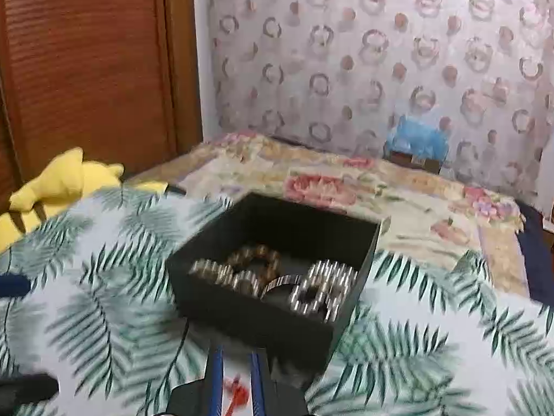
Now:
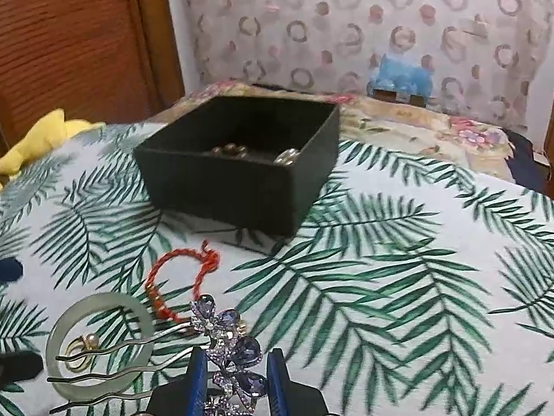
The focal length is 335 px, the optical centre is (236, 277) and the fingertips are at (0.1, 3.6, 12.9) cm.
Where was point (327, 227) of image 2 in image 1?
[355, 363]
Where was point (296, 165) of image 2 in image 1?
[336, 320]
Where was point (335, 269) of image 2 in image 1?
[360, 414]
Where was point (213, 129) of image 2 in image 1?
[245, 234]
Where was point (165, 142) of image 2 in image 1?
[196, 250]
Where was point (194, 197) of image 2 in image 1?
[225, 319]
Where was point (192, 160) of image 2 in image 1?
[228, 292]
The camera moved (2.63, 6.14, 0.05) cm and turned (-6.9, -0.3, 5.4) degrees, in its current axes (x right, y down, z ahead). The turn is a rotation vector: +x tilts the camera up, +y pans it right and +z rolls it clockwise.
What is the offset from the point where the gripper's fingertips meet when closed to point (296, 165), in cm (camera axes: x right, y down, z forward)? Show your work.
Same point in image 1: (336, 320)
Lens distortion: small
Without the rotation = (336, 320) rotated by (6.9, 0.3, -5.4) degrees = (339, 270)
Disparity in y = 270 - 165 = 105 px
Pixels from centre = 270 - 277 = -7 px
Depth = (focal length × move down - pixels from centre × move ahead) / disparity = (335 × 6.14 - (-7) × 0.05) / 105 = (2056.9 - (-0.35)) / 105 = 2057.25 / 105 = 19.6 cm
Right of the camera ≈ 3.7 cm
Down from the camera ≈ -6.9 cm
From the fingertips = (right, down, depth) - fingertips = (3.7, -6.9, 19.6) - (0.1, 3.6, 12.9) = (3.6, -10.5, 6.7) cm
Between the fingers? no
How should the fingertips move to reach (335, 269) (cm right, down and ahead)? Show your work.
Same point in image 1: (360, 414)
Lens distortion: too large to triangulate
Depth by eye ≈ 20.0 cm
Right of the camera ≈ 6.1 cm
Down from the camera ≈ -0.4 cm
From the fingertips = (right, down, depth) - fingertips = (6.1, -0.4, 20.0) - (0.1, 3.6, 12.9) = (6.0, -4.0, 7.1) cm
Between the fingers? no
